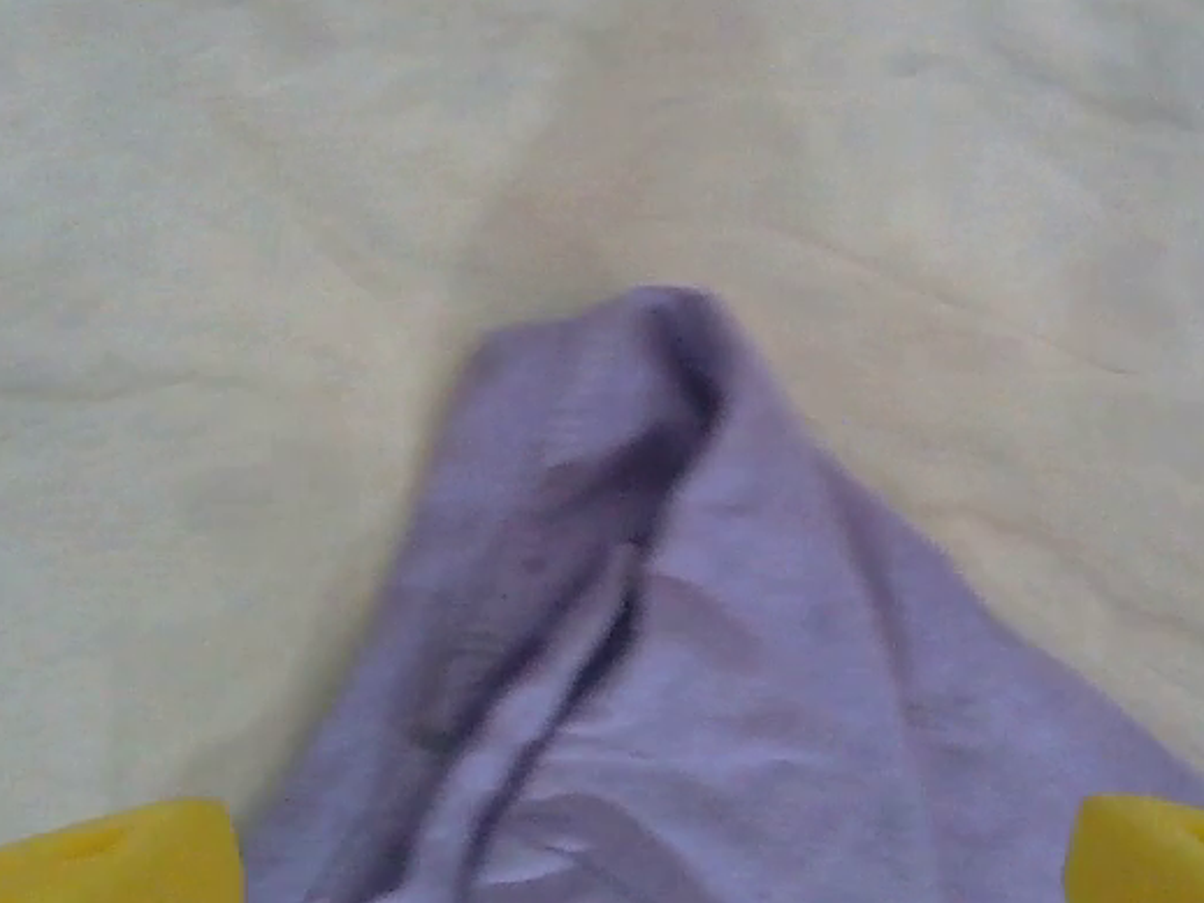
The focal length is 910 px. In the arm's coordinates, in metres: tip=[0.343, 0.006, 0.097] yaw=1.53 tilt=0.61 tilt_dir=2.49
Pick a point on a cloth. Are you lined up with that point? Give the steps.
Cloth: at (685, 767)
Spot straight below the gripper: (488, 714)
Offset right in the picture ~ 0.039 m
Offset up in the picture ~ -0.013 m
Picture right, in the arm's axes = (cos(yaw), sin(yaw)) = (cos(1.53), sin(1.53)) = (0.041, 0.999)
Picture up, in the arm's axes = (-sin(yaw), cos(yaw)) = (-0.999, 0.041)
Move = offset right * picture right + offset up * picture up = 0.039 * (0.041, 0.999) + (-0.013) * (-0.999, 0.041) = (0.015, 0.038) m
Goal = tip + move = (0.343, 0.006) + (0.015, 0.038) = (0.358, 0.044) m
Distance to move = sqrt(0.015**2 + 0.038**2) = 0.041 m
Lined up (within 0.02 m)? 0.041 >= 0.02, so no
